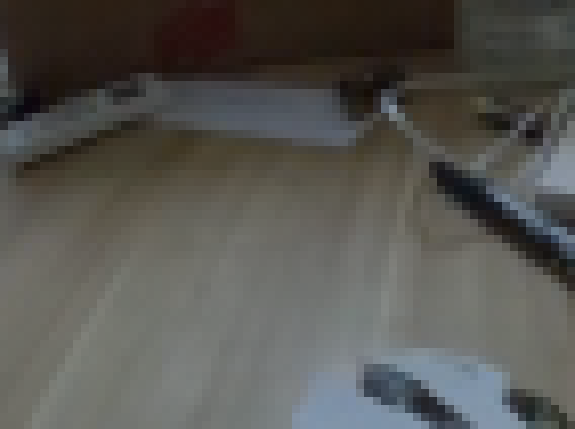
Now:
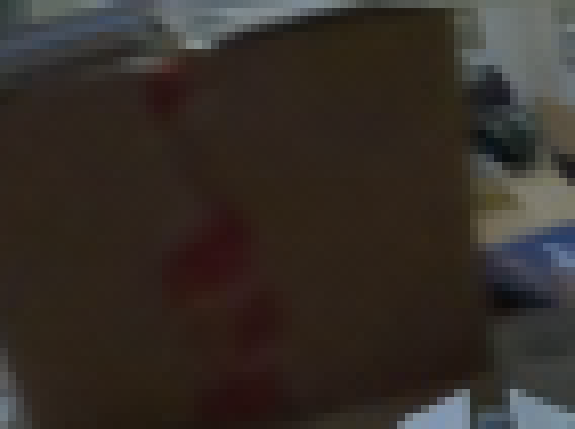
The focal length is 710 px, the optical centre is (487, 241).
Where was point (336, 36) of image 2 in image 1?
out of view
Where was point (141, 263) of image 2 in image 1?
out of view
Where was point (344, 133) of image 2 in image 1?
out of view
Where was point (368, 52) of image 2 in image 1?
out of view
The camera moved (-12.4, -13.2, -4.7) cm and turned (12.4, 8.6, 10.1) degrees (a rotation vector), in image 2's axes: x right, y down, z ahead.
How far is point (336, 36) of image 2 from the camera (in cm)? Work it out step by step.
In image 1: out of view, so can't triangulate
Depth: about 47.5 cm
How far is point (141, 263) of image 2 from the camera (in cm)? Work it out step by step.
In image 1: out of view, so can't triangulate
Depth: about 47.6 cm
